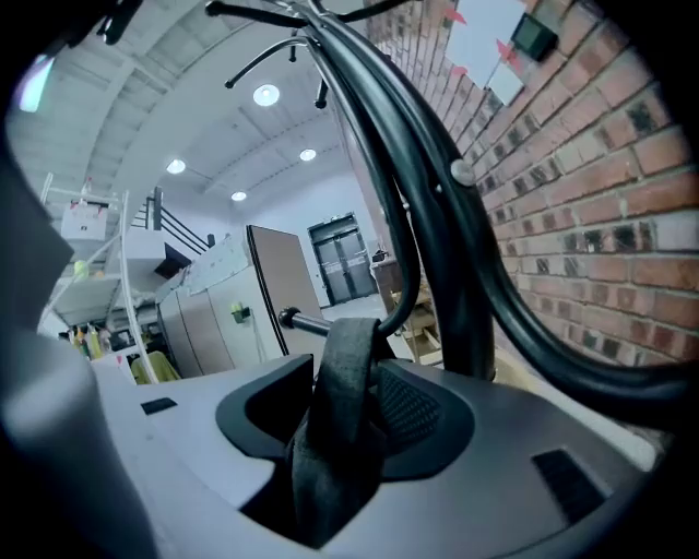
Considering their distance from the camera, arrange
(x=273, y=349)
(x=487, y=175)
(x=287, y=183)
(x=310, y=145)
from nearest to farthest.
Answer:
(x=487, y=175) < (x=273, y=349) < (x=310, y=145) < (x=287, y=183)

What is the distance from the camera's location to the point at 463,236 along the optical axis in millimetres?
61

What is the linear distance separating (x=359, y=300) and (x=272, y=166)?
17.774 feet

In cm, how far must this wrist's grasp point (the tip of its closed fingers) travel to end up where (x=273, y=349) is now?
160.4

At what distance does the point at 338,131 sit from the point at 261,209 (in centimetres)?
377.6

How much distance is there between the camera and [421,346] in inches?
59.98

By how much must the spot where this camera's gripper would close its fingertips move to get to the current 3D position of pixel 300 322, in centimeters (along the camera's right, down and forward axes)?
(-3.1, -1.7, 2.1)

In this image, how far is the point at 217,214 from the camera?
456.1cm

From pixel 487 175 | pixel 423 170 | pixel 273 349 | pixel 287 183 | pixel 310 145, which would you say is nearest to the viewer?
pixel 423 170

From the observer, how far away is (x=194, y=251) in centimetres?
316.6

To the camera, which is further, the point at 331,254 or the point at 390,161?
the point at 331,254

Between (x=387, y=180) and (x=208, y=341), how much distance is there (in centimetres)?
257.1

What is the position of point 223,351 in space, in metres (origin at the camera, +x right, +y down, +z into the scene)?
(-1.486, 0.880, 1.605)

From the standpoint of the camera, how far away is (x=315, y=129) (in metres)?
3.939

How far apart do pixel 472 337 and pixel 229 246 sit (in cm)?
189.6

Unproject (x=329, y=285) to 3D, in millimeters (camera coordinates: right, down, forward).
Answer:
(-604, 260, 5419)

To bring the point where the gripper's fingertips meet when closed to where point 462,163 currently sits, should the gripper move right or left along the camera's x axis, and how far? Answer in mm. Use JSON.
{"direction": "right", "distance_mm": 54}

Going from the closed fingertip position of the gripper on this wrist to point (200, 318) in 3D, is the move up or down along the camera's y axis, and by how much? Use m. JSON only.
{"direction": "down", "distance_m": 0.469}

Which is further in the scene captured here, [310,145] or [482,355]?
[310,145]

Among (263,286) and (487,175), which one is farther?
(263,286)

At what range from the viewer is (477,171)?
0.433 metres

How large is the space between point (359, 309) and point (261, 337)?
295.2 centimetres

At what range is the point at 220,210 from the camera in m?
4.681

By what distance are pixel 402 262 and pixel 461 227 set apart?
1.38 inches

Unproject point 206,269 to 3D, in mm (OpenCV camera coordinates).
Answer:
(-1621, -99, 1564)

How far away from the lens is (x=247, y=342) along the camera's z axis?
1.481 meters

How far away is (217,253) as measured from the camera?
59.04 inches
